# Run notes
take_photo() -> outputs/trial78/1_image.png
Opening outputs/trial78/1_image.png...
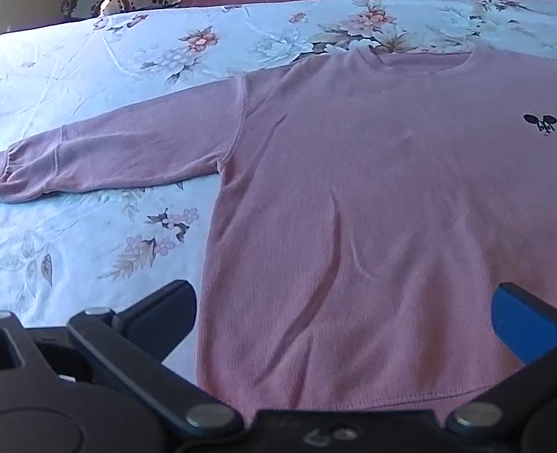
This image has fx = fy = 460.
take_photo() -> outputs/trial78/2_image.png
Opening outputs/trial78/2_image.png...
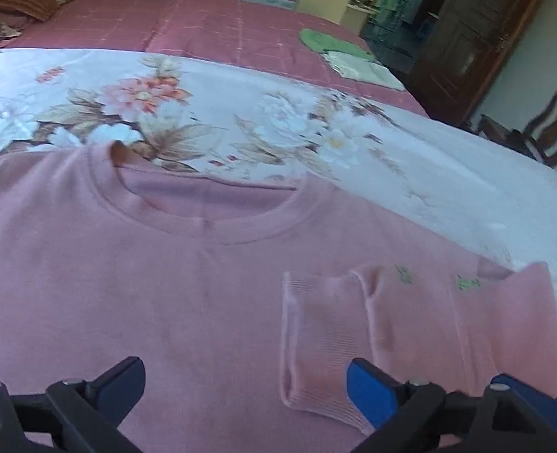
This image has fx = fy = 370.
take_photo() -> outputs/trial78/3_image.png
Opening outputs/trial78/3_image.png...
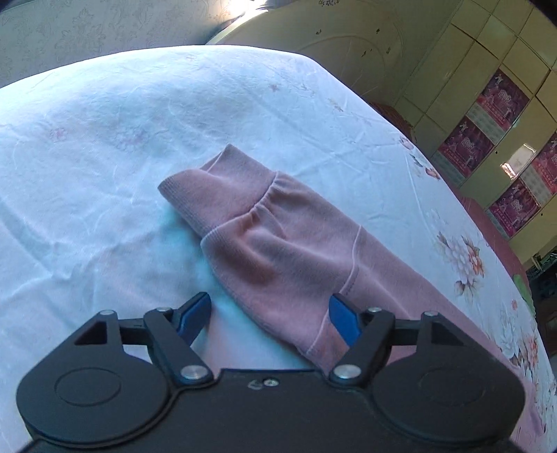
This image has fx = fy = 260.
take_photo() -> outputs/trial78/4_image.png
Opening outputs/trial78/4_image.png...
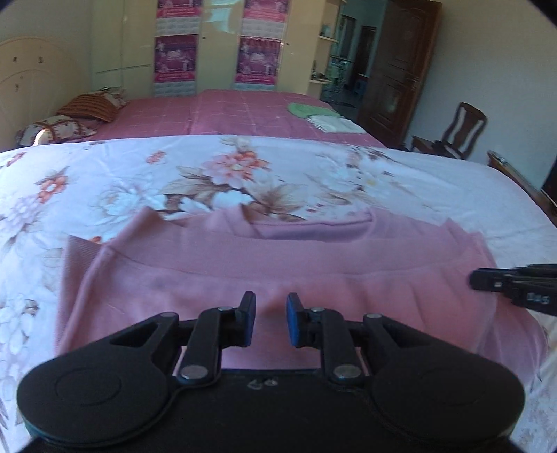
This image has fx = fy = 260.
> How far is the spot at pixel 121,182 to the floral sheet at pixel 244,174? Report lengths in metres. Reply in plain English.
From the spot at pixel 121,182 to the floral sheet at pixel 244,174 it is 0.169 meters.
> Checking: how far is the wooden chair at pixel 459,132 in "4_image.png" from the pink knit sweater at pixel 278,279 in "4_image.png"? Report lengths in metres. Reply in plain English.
The wooden chair at pixel 459,132 in "4_image.png" and the pink knit sweater at pixel 278,279 in "4_image.png" are 2.717 meters apart.
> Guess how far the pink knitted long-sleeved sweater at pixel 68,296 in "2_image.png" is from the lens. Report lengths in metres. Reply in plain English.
Relative to the camera, the pink knitted long-sleeved sweater at pixel 68,296 in "2_image.png" sits at a depth of 0.193 meters.
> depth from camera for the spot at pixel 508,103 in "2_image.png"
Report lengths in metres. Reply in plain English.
Relative to the camera, the spot at pixel 508,103 in "2_image.png" sits at a depth of 2.367 meters.
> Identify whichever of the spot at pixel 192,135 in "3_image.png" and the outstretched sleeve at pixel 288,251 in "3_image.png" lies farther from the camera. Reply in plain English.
Between the spot at pixel 192,135 in "3_image.png" and the outstretched sleeve at pixel 288,251 in "3_image.png", the more distant from the lens is the spot at pixel 192,135 in "3_image.png".
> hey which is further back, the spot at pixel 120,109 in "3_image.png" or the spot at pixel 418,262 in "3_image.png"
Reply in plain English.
Checking the spot at pixel 120,109 in "3_image.png" against the spot at pixel 418,262 in "3_image.png", the farther from the camera turns out to be the spot at pixel 418,262 in "3_image.png".
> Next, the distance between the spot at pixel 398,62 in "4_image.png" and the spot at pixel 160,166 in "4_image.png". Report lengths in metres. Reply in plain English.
A string stretched from the spot at pixel 398,62 in "4_image.png" to the spot at pixel 160,166 in "4_image.png" would measure 3.290 meters.
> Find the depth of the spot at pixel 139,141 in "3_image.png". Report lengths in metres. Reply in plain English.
The range from the camera to the spot at pixel 139,141 in "3_image.png" is 0.186 meters.
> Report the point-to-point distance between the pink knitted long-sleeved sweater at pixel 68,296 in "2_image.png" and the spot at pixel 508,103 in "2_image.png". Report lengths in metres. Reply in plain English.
The actual distance between the pink knitted long-sleeved sweater at pixel 68,296 in "2_image.png" and the spot at pixel 508,103 in "2_image.png" is close to 3.081 meters.
